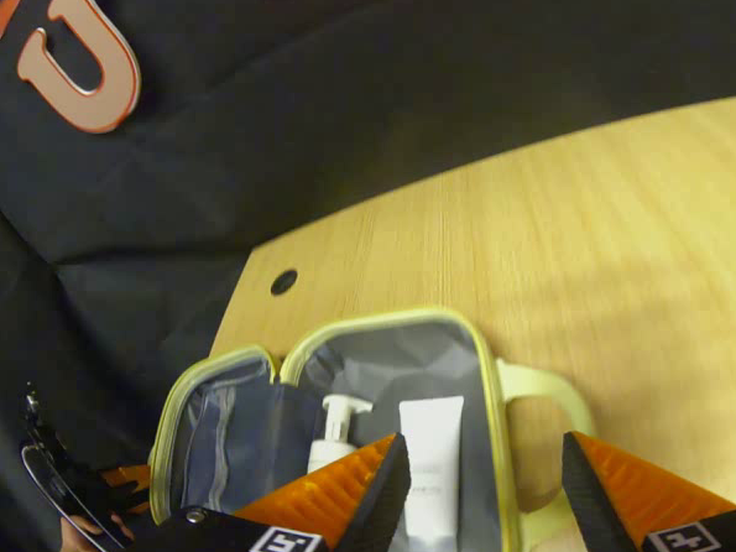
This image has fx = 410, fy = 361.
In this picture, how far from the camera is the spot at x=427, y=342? 0.360 m.
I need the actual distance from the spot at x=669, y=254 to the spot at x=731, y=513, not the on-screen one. 0.332 m.
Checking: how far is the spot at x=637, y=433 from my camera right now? 0.221 m.
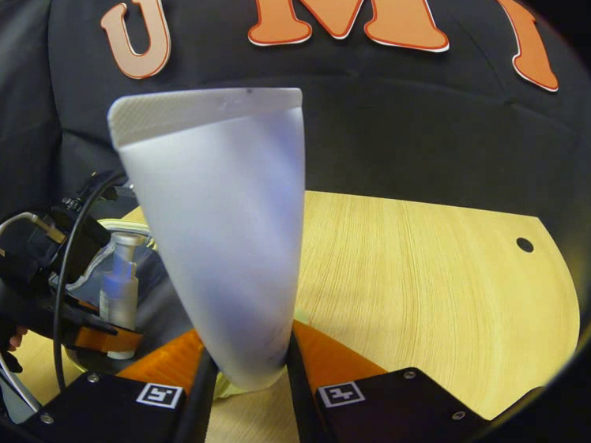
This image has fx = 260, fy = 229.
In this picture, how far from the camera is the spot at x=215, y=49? 0.369 m.
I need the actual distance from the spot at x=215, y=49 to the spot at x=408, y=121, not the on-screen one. 0.403 m.
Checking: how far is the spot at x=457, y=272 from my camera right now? 0.369 m.
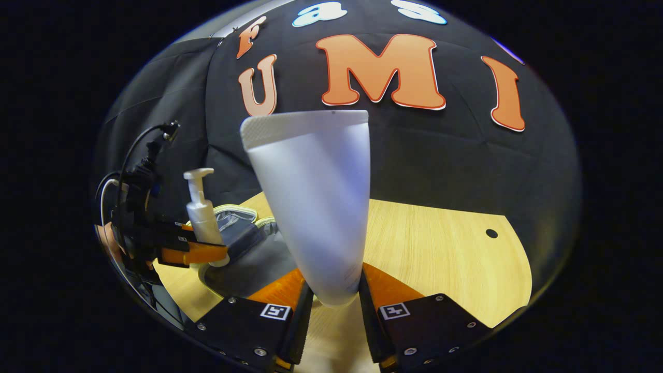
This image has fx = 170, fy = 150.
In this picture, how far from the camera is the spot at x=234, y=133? 0.649 m.
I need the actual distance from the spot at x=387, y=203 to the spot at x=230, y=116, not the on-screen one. 0.819 m.
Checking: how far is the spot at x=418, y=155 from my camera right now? 0.432 m.
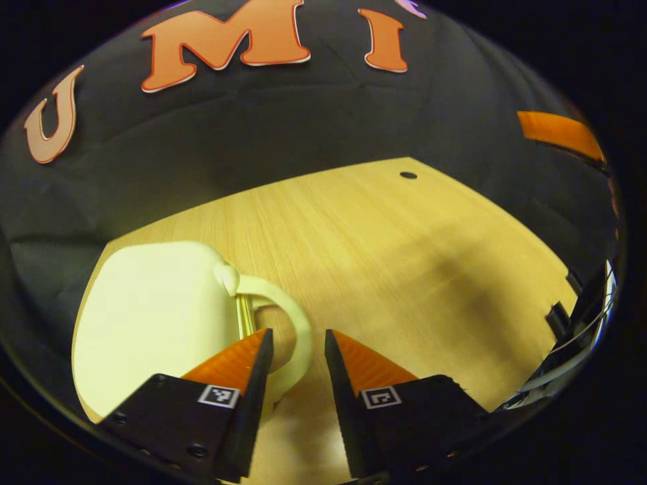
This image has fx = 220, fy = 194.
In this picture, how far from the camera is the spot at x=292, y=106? 0.438 m.
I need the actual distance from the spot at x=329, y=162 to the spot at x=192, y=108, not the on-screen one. 0.426 m.
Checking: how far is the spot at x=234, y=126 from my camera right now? 0.415 m.
